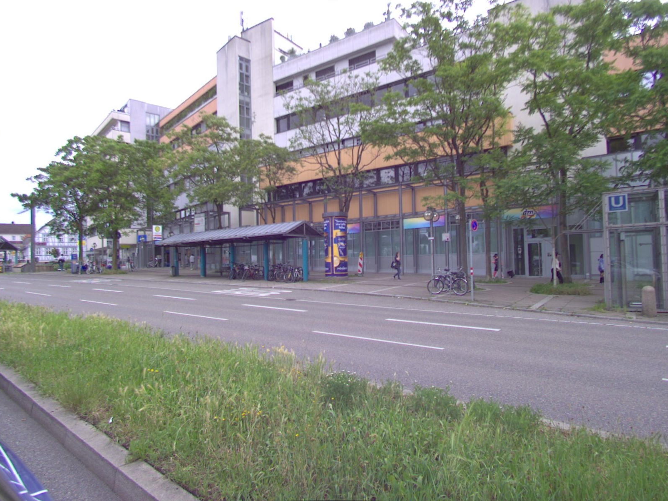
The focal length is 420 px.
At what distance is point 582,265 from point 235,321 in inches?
904

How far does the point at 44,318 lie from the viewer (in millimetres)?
7682

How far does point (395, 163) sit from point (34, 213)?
4040 centimetres

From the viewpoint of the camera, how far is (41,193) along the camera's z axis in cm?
3639

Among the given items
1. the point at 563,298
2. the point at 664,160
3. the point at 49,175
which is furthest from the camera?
the point at 49,175

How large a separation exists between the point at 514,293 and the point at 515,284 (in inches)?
212

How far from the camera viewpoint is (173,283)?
94.0 ft

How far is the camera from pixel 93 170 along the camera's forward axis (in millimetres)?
34429

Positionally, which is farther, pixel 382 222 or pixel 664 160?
pixel 382 222

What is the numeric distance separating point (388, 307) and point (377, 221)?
632 inches

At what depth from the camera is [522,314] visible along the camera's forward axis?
41.8ft

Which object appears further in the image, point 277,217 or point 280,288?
point 277,217

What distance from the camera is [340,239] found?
25175 millimetres

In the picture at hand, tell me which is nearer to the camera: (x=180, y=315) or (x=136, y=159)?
(x=180, y=315)

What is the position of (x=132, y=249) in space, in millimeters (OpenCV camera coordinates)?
(-29436, -186, 61207)

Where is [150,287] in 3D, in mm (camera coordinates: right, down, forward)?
(-11186, 2211, 25533)

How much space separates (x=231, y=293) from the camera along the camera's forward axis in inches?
847

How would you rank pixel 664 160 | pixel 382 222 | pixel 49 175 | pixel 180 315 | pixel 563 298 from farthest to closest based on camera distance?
pixel 49 175, pixel 382 222, pixel 563 298, pixel 664 160, pixel 180 315

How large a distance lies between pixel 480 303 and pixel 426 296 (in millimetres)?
3259

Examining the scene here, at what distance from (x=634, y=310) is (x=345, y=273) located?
15527 mm

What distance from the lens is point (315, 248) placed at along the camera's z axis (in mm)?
37500

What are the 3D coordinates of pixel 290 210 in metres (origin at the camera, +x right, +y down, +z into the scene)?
(-4.02, -3.62, 38.98)

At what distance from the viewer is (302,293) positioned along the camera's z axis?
68.6 feet
